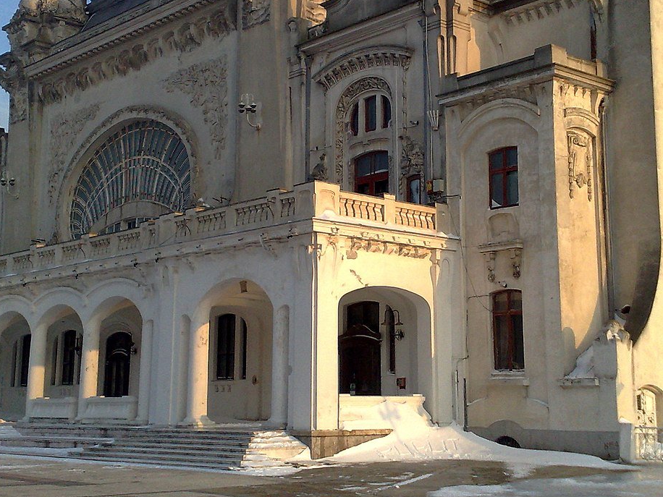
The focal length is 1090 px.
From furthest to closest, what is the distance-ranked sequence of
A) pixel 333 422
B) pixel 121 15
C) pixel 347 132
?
pixel 121 15
pixel 347 132
pixel 333 422

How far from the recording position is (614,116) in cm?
2962

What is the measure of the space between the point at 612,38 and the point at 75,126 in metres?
23.6

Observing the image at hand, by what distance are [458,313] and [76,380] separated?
54.7 ft

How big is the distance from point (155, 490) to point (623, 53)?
18305 mm

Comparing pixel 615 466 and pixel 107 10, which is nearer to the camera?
pixel 615 466

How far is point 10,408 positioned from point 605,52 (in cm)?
2688

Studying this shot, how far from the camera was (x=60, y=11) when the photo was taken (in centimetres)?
4754

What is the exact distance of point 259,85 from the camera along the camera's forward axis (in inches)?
1388

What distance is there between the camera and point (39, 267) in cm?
3633

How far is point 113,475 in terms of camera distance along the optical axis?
2152 centimetres

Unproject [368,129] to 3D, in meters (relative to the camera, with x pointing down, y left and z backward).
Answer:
(-3.59, -1.12, -32.72)

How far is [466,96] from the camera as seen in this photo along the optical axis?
29.5 m

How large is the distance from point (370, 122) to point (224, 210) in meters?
6.12

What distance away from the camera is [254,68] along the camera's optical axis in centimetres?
3540

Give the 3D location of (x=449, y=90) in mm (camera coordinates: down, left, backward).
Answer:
(-4328, -3246, -29825)

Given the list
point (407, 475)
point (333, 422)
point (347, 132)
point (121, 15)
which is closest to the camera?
point (407, 475)

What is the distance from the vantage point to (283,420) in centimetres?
2657

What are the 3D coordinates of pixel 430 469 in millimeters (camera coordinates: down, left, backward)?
(4447, -1989, -22349)

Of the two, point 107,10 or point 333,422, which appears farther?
point 107,10

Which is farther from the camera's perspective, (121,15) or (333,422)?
(121,15)

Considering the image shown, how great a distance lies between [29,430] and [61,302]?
4.26 metres

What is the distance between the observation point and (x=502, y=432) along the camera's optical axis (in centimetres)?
2834
